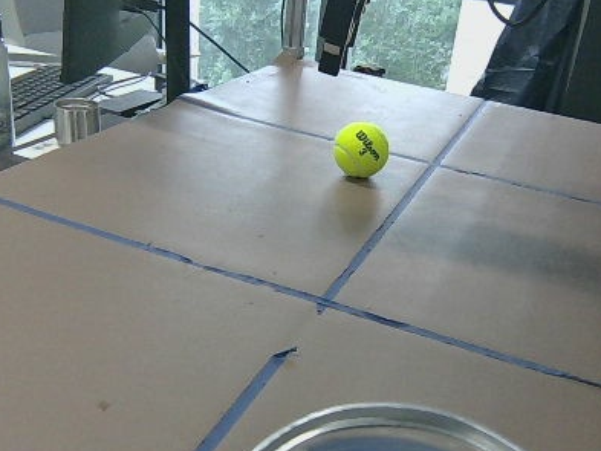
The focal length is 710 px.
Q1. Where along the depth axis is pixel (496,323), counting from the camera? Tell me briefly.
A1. About 60.0cm.

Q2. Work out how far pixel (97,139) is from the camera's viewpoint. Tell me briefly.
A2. Roughly 90.4cm.

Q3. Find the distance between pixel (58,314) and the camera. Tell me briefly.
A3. Roughly 56.0cm.

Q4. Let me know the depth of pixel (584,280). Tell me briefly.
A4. 68.9cm, roughly.

